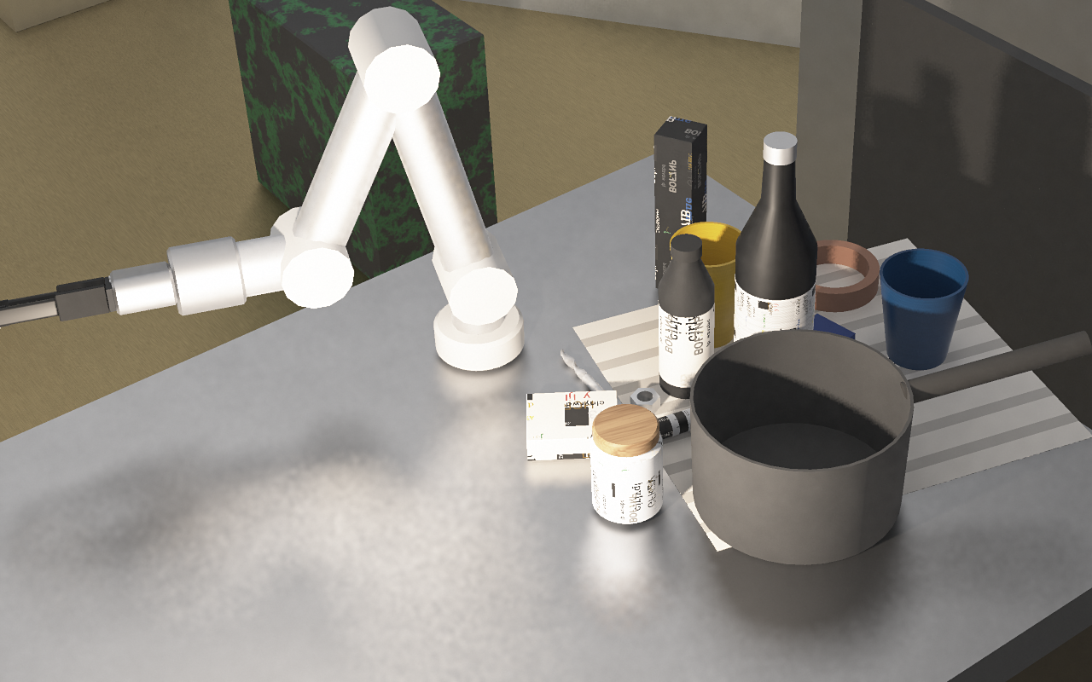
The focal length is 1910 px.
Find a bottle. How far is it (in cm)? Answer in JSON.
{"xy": [684, 316], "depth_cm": 184.1}
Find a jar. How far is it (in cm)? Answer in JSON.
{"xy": [626, 464], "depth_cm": 171.6}
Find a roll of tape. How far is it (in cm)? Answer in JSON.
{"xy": [854, 291], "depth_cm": 199.3}
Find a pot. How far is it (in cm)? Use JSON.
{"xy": [818, 425], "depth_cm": 185.8}
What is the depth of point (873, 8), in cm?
235.9
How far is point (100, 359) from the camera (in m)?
3.522
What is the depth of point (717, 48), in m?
4.321
